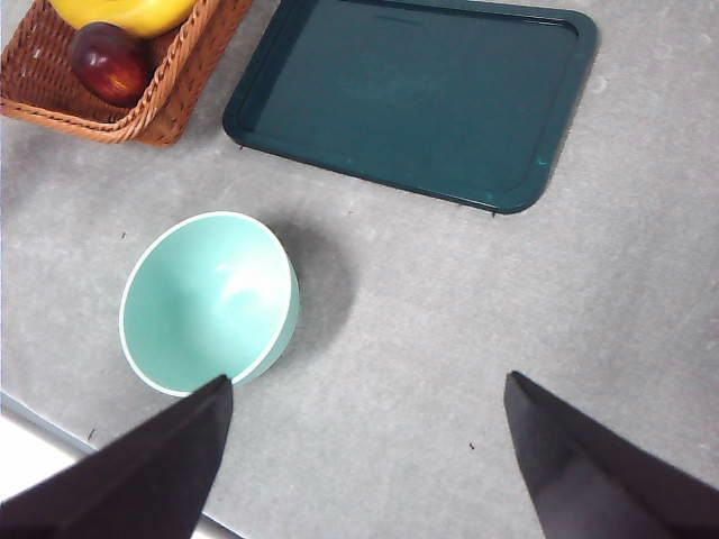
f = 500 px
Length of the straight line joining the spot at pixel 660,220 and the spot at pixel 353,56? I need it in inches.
10.3
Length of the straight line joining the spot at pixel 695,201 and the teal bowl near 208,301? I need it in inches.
13.1
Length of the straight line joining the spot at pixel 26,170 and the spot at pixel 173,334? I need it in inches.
10.9
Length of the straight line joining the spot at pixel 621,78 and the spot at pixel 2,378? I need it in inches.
20.6
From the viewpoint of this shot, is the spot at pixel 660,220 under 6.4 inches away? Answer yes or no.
No
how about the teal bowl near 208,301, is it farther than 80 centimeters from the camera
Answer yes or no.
No
